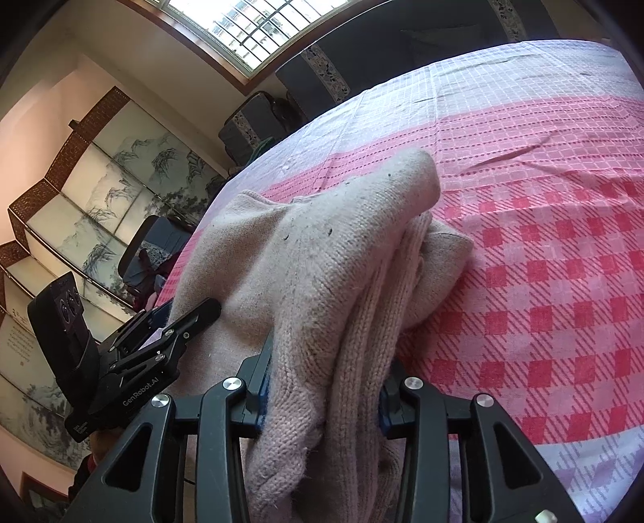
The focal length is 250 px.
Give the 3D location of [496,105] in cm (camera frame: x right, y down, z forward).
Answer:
(17.8, -17.2, 16.1)

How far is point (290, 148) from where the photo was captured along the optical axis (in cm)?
49.5

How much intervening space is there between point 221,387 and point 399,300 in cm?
7.2

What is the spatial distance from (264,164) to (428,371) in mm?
590

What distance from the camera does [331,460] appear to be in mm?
68

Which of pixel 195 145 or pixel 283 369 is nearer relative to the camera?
pixel 283 369

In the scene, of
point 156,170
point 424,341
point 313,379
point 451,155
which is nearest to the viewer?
point 313,379

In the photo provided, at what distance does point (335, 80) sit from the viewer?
39.45 inches

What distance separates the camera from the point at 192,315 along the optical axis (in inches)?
7.24

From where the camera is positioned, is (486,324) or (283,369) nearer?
(283,369)

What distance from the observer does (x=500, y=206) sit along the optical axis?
124 mm

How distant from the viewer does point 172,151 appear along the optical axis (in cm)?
162.4

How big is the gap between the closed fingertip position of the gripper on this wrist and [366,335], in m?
0.051

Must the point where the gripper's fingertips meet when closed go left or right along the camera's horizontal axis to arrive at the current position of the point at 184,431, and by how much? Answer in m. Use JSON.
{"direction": "left", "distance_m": 0.047}

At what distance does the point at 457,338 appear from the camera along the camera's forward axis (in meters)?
0.108

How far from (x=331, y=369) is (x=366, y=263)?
0.038 meters

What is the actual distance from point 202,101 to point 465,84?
200.4 cm

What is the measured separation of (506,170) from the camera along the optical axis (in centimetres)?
12.8

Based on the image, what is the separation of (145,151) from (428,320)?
2270mm

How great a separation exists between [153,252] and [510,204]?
174.7 cm

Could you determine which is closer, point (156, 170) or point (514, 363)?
point (514, 363)

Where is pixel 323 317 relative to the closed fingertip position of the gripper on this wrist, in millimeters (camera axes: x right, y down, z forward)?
(-1, -22, -49)

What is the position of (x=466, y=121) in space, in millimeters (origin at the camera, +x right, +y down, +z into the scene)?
(143, -150, 180)

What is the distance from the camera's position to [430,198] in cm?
10.2

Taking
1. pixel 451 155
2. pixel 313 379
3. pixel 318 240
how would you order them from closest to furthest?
1. pixel 313 379
2. pixel 318 240
3. pixel 451 155

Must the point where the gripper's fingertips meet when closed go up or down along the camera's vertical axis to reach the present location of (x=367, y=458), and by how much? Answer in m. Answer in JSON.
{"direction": "down", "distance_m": 0.031}

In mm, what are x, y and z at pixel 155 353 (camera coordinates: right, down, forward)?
(-131, 62, 156)
